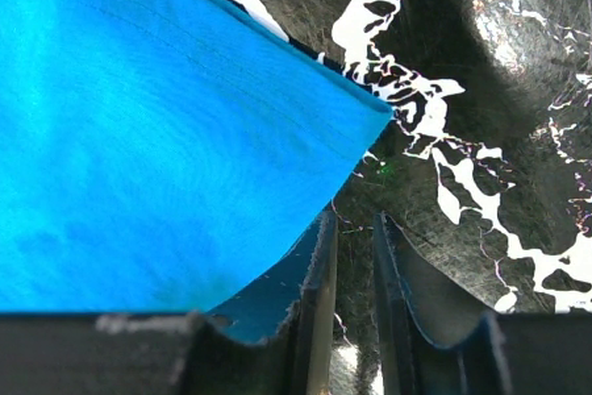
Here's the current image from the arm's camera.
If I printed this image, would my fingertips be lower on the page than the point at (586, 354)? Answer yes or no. No.
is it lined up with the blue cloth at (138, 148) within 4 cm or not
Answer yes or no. no
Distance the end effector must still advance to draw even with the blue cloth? Estimated 3.3 cm.
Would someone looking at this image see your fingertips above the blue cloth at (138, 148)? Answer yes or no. No.
